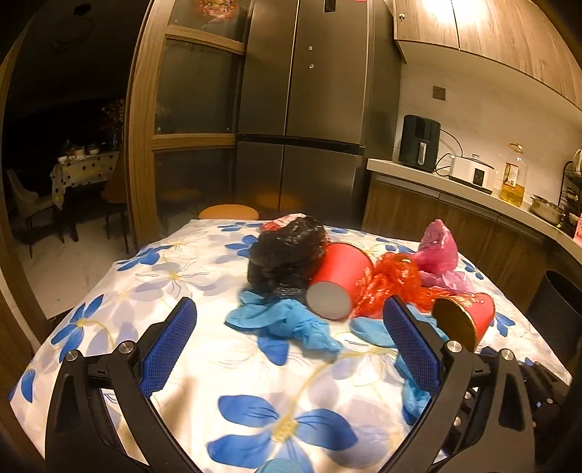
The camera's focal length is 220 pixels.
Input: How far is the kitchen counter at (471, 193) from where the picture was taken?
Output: 663 mm.
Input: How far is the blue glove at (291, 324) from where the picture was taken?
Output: 188 mm.
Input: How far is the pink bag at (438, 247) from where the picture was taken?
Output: 273 mm.
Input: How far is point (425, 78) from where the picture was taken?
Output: 975 mm.
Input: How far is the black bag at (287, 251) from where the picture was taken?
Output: 204 mm.
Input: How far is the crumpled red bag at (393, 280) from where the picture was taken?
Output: 248 mm.
